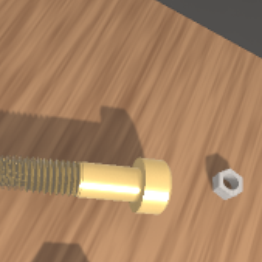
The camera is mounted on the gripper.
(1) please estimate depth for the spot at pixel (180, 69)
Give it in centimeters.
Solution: ~32.1cm
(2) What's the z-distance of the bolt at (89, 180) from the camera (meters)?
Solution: ~0.230m
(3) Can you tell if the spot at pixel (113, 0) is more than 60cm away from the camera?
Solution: no
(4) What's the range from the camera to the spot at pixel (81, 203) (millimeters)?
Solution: ~249mm
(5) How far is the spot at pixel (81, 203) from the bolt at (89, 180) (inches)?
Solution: ~1.0in
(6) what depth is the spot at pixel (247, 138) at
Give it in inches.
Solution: ~12.2in
